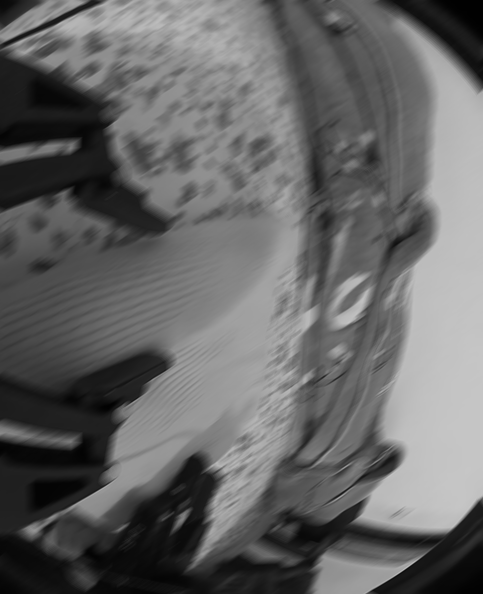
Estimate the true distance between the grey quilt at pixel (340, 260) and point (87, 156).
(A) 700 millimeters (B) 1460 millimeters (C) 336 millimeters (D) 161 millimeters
(C)

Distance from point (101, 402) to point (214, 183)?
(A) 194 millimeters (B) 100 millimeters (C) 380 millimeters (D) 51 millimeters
(A)

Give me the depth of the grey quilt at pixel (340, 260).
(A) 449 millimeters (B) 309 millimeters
(B)

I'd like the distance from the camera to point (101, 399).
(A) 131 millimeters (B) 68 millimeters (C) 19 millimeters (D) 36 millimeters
(B)

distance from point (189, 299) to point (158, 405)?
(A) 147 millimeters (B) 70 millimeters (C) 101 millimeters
(B)

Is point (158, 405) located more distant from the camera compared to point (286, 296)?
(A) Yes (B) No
(B)

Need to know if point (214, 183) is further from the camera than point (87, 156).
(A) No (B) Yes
(B)

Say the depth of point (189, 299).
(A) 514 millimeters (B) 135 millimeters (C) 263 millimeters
(B)

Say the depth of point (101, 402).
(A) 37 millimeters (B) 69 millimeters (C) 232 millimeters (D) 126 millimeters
(B)

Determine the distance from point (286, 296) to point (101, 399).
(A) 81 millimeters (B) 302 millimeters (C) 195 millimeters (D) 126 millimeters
(B)

